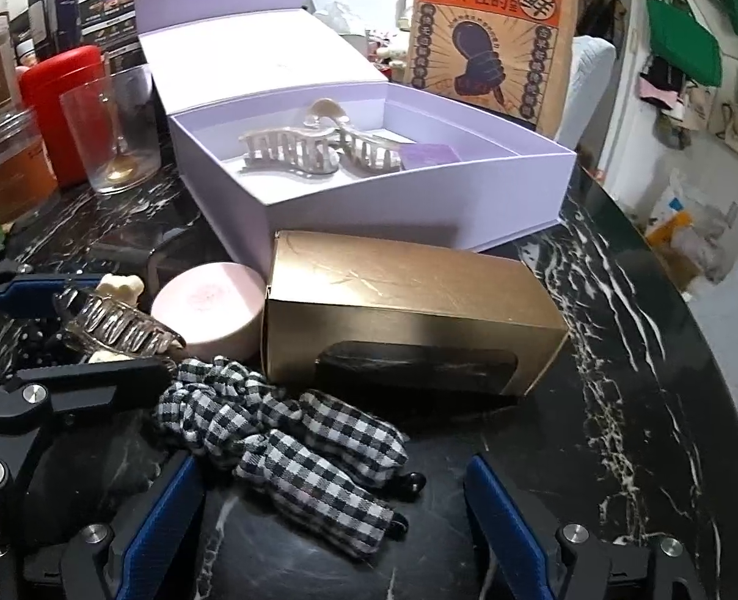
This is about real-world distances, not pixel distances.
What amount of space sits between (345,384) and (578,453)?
0.10m

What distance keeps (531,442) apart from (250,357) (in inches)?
4.57

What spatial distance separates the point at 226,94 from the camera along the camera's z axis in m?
0.28

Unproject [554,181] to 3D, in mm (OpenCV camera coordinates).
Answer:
(125, -83, 224)

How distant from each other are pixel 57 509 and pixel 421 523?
134mm

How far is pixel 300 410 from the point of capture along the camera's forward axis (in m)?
0.11

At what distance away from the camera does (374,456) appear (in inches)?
4.02

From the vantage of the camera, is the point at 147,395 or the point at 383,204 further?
the point at 383,204

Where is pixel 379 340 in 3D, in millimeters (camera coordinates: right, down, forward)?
(3, 12, 110)

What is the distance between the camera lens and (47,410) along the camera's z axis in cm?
6.8

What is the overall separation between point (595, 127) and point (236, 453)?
94.49 inches

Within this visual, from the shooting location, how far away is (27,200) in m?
0.23

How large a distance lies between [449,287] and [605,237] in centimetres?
22.1

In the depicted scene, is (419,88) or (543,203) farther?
(419,88)

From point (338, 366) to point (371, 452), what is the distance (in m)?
0.03

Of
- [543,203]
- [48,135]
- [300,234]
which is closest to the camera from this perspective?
[300,234]

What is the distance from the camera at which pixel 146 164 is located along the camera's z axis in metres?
0.28

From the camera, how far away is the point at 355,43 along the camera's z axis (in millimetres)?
412

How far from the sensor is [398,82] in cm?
52.0

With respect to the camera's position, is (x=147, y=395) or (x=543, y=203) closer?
(x=147, y=395)

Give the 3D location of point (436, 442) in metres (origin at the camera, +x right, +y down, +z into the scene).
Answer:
(0.025, 0.050, 0.125)

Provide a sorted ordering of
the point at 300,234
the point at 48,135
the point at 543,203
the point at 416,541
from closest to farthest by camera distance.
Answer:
the point at 416,541
the point at 300,234
the point at 543,203
the point at 48,135

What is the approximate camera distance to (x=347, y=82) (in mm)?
333
